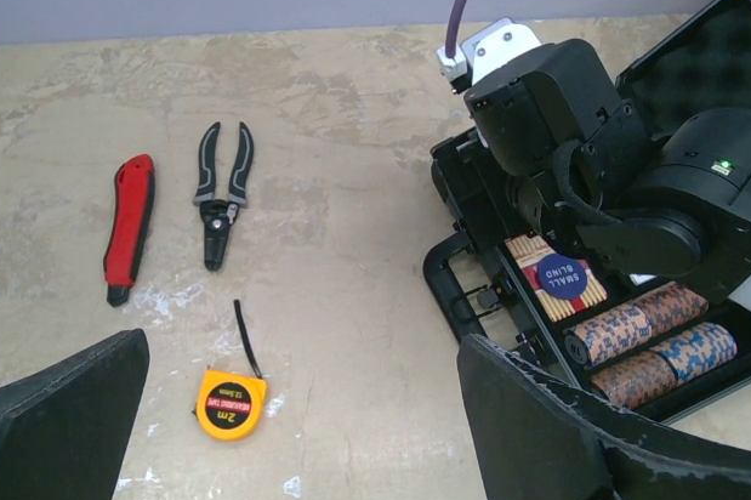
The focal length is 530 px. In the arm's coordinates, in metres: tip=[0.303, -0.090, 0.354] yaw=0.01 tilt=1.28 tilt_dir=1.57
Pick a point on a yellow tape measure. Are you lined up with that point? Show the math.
Yellow tape measure: at (229, 402)
Spot straight below the gripper: (304, 453)
Error right in the picture ≈ -0.066 m
Error up in the picture ≈ 0.039 m
Picture right, in the arm's axes = (cos(yaw), sin(yaw)) = (cos(0.01), sin(0.01)) = (1.000, 0.010)
Picture up, in the arm's axes = (-sin(yaw), cos(yaw)) = (-0.010, 1.000)
Move = error right × picture right + error up × picture up = -0.066 × (1.000, 0.010) + 0.039 × (-0.010, 1.000) = (-0.066, 0.038) m
Goal = tip + move = (0.303, -0.090) + (-0.066, 0.038) = (0.237, -0.052) m
Distance to move = √((-0.066)² + 0.038²) = 0.076 m
Lined up (within 0.02 m)? 0.076 ≥ 0.02, so no
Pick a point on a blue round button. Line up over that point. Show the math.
Blue round button: at (558, 271)
Spot straight below the gripper: (304, 453)
Error right in the picture ≈ 0.242 m
Error up in the picture ≈ 0.162 m
Picture right, in the arm's axes = (cos(yaw), sin(yaw)) = (cos(0.01), sin(0.01)) = (1.000, 0.010)
Picture up, in the arm's axes = (-sin(yaw), cos(yaw)) = (-0.010, 1.000)
Move = error right × picture right + error up × picture up = 0.242 × (1.000, 0.010) + 0.162 × (-0.010, 1.000) = (0.240, 0.164) m
Goal = tip + move = (0.303, -0.090) + (0.240, 0.164) = (0.543, 0.074) m
Distance to move = √(0.240² + 0.164²) = 0.291 m
Lined up already (within 0.02 m)? 0.291 ≥ 0.02, so no
